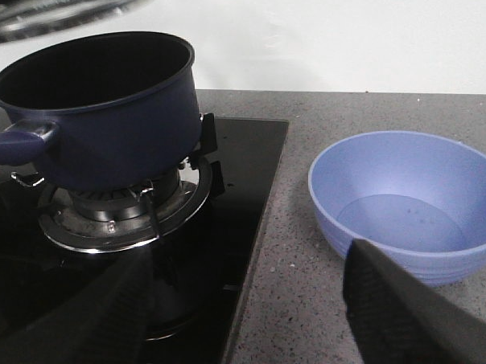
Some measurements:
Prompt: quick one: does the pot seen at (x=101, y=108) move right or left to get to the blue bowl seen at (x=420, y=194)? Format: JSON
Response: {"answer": "right"}

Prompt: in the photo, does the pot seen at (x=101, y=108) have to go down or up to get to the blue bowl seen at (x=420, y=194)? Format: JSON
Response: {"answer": "down"}

